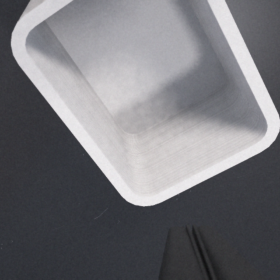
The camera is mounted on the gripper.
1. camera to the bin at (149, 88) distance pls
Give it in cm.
Roughly 27.0 cm from the viewpoint.
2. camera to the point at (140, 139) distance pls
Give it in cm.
Roughly 27.8 cm from the viewpoint.
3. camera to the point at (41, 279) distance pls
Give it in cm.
Roughly 35.3 cm from the viewpoint.
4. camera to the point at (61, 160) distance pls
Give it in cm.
Roughly 29.4 cm from the viewpoint.
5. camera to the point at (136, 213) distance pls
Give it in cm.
Roughly 32.7 cm from the viewpoint.
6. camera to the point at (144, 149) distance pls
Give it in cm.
Roughly 26.6 cm from the viewpoint.
